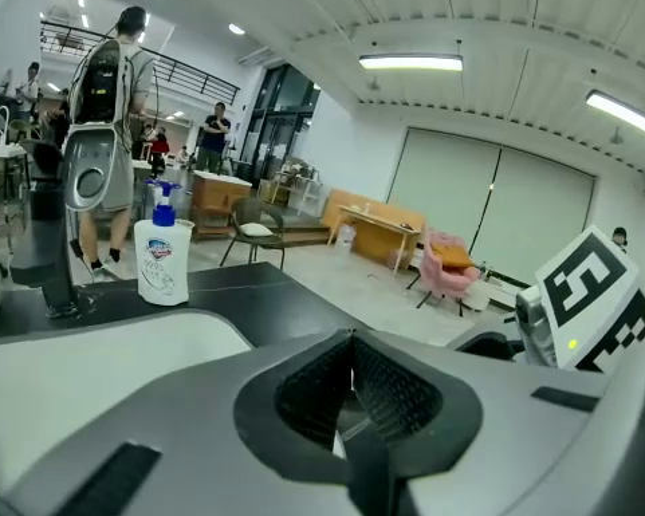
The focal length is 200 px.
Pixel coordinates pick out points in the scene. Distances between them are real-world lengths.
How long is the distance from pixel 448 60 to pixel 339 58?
5.473ft

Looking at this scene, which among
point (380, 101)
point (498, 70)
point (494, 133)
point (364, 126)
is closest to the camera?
point (498, 70)

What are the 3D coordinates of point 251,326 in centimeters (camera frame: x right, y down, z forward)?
(-10.4, 10.1, 29.2)

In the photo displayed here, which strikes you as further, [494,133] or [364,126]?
[364,126]

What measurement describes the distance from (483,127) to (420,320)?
322.9cm

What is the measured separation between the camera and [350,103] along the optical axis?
10.741 ft

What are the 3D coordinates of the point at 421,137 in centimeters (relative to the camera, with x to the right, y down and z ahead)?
(178.8, -219.8, 301.8)

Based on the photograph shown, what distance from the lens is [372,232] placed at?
359.5cm

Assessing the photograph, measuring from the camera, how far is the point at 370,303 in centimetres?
212.5

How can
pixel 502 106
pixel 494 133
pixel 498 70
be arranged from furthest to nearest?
pixel 494 133 > pixel 502 106 > pixel 498 70

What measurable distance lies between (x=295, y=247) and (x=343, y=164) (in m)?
2.132

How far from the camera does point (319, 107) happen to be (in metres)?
3.967

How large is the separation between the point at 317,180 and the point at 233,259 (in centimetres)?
256.2

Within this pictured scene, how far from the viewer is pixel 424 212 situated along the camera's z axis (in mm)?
3272

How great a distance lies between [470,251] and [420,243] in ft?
2.928

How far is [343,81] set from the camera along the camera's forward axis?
8.929ft

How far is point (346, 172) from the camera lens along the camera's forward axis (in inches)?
152.61

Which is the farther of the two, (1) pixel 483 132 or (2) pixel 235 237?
(1) pixel 483 132

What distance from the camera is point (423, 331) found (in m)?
1.842

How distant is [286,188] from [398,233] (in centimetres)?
264.6

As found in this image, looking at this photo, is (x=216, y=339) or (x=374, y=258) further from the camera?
(x=374, y=258)

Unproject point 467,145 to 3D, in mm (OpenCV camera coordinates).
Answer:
(2454, -1895, 2597)

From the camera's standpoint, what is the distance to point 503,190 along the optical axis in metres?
2.416
